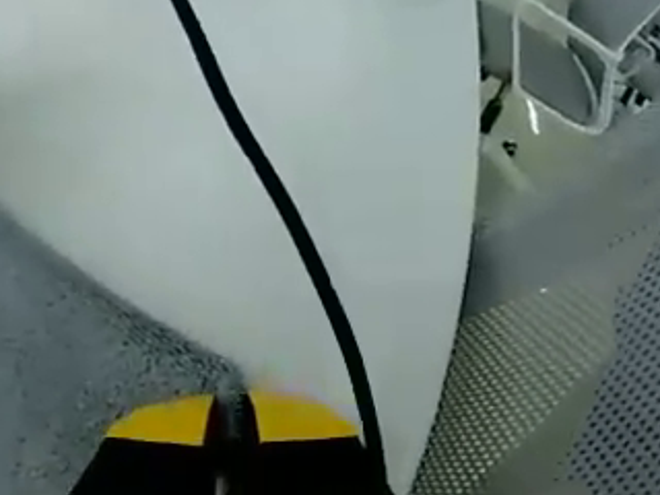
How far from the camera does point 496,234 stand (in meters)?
0.21

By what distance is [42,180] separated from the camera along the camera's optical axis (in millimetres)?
167

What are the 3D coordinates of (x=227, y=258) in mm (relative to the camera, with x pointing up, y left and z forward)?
(-5, 41, 172)

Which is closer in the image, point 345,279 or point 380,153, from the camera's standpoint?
point 345,279

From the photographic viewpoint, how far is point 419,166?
236 millimetres

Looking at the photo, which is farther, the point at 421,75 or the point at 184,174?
the point at 421,75

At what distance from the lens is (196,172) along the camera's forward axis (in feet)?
0.64

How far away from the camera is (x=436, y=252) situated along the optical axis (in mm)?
203

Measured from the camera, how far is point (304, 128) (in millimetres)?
230

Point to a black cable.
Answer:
[265,180]

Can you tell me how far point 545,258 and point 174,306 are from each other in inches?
6.40

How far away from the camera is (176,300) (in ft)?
0.51

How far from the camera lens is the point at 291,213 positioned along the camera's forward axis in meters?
0.19

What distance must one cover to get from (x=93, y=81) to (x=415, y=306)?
0.21m

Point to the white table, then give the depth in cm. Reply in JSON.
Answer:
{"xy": [141, 87], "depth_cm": 21.9}

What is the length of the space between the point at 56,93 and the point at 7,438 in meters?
0.19

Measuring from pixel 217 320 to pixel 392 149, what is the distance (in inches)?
5.48

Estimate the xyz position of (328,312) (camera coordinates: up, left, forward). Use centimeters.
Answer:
(-2.5, 0.0, 17.0)

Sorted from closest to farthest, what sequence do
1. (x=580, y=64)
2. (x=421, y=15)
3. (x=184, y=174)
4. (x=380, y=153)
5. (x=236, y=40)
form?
(x=184, y=174) < (x=380, y=153) < (x=236, y=40) < (x=421, y=15) < (x=580, y=64)
